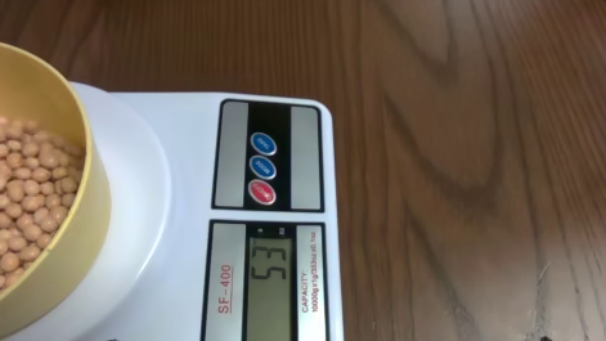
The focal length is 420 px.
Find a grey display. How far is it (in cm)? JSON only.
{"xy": [272, 250], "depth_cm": 20.1}
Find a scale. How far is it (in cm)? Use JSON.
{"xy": [211, 285], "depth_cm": 18.8}
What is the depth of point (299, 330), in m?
0.187
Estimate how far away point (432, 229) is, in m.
0.231
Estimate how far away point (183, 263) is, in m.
0.190
